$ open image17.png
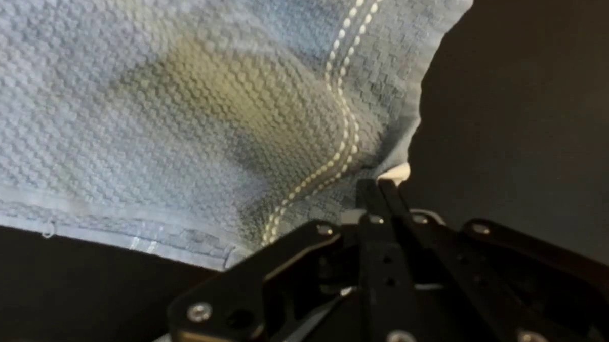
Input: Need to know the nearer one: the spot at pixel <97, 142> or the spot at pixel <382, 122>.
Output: The spot at pixel <97, 142>
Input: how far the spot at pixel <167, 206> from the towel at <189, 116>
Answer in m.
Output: Around 0.050 m
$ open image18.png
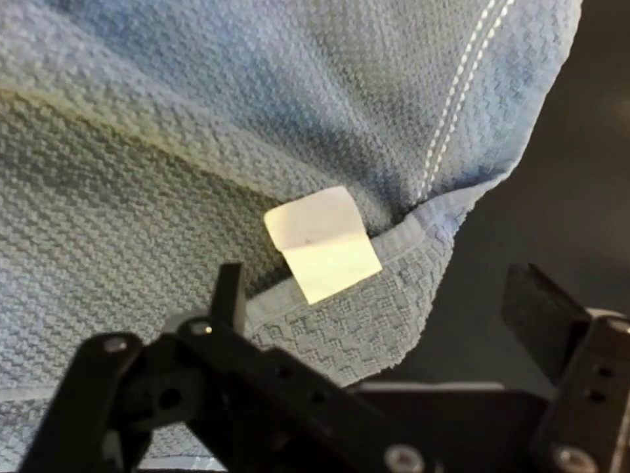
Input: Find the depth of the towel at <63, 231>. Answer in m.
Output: Around 0.160 m
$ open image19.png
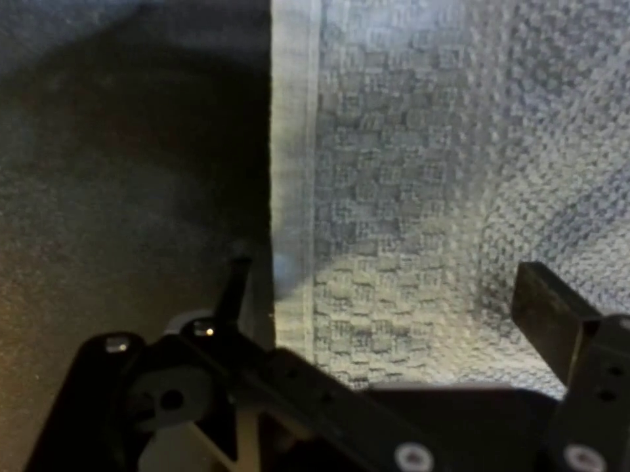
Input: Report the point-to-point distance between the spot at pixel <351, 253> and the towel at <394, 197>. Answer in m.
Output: Around 0.022 m
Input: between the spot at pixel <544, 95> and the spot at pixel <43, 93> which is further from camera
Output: The spot at pixel <544, 95>
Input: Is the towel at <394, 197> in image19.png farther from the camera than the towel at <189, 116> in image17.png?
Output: No
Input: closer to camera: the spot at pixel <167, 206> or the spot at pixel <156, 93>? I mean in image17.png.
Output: The spot at pixel <156, 93>
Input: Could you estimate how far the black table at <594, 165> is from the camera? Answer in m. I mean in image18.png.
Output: Around 0.386 m
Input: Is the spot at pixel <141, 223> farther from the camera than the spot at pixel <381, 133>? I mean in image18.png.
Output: No
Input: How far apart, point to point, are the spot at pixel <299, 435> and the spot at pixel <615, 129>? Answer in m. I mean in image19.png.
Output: Around 0.137 m
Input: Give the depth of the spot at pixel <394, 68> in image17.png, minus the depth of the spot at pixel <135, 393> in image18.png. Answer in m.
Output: 0.083 m
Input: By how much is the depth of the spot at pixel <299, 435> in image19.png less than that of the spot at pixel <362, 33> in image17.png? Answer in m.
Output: 0.096 m
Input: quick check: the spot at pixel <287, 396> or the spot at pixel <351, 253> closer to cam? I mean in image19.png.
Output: The spot at pixel <287, 396>
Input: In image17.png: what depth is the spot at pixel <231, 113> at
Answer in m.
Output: Around 0.177 m
